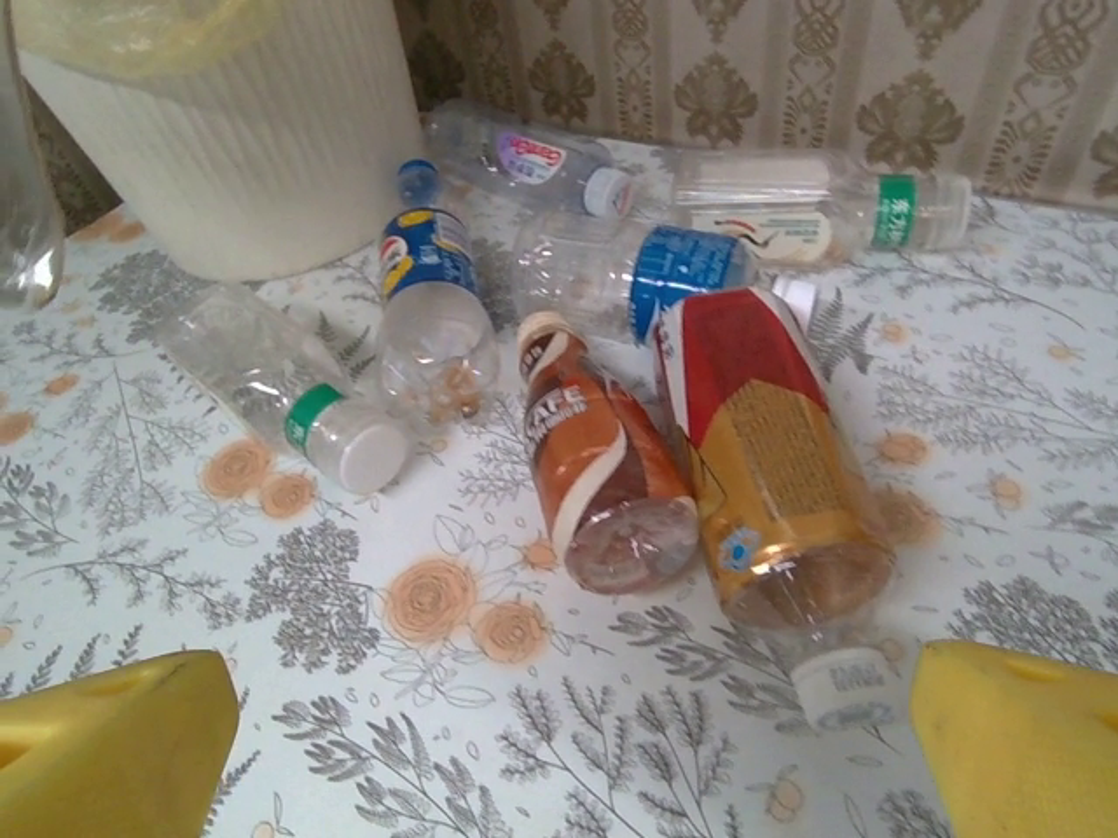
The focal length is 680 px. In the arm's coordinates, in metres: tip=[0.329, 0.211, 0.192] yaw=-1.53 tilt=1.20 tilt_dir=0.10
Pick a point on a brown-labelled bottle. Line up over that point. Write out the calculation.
Brown-labelled bottle: at (603, 463)
Spot straight below the gripper: below the image
Offset right in the image ~ -0.001 m
Offset up in the image ~ 0.127 m
Image right, in the arm's axes = (cos(yaw), sin(yaw)) = (cos(-1.53), sin(-1.53)) = (0.041, -0.999)
Image up, in the arm's axes = (-sin(yaw), cos(yaw)) = (0.999, 0.041)
Move = offset right * image right + offset up * image up = -0.001 * (0.041, -0.999) + 0.127 * (0.999, 0.041) = (0.127, 0.006) m
Target = tip + move = (0.329, 0.211) + (0.127, 0.006) = (0.456, 0.217) m
Distance to move = sqrt(0.127**2 + 0.006**2) = 0.127 m
Lined up already (within 0.02 m)? 0.127 >= 0.02, so no
